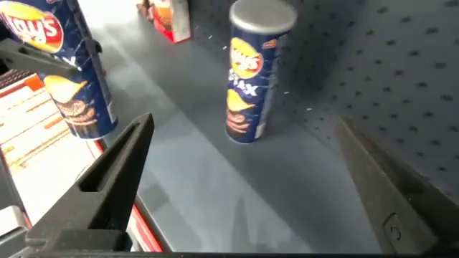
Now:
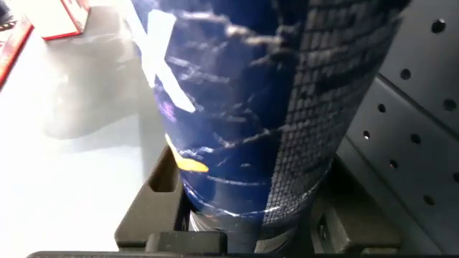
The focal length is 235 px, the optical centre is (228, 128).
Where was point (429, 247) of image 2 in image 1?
[298, 123]
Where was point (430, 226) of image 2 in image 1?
[297, 117]
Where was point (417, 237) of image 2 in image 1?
[295, 122]
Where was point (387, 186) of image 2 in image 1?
[285, 110]
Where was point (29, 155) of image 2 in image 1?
hidden
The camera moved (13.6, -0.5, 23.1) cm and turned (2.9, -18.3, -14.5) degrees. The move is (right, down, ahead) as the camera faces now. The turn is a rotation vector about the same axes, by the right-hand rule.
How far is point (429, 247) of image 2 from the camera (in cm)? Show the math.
Same point in image 1: (298, 123)
Lens distortion: small
Without the rotation = (298, 123) rotated by (-2.9, 18.3, 14.5) degrees = (388, 166)
Parallax in y = 166 - 247 = -81 px
Pixels from centre = 166 - 128 = 38 px
Depth = (focal length × move down - pixels from centre × move ahead) / parallax = (235 × (-0.5) - 38 × 23.1) / (-81) = (-117.5 - 877.8) / (-81) = -995.3 / (-81) = 12.3 cm
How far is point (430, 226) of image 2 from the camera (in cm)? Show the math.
Same point in image 1: (297, 117)
Lens distortion: small
Without the rotation = (297, 117) rotated by (-2.9, 18.3, 14.5) degrees = (389, 159)
Parallax in y = 159 - 226 = -67 px
Pixels from centre = 159 - 128 = 31 px
Depth = (focal length × move down - pixels from centre × move ahead) / parallax = (235 × (-0.5) - 31 × 23.1) / (-67) = (-117.5 - 716.1) / (-67) = -833.6 / (-67) = 12.4 cm
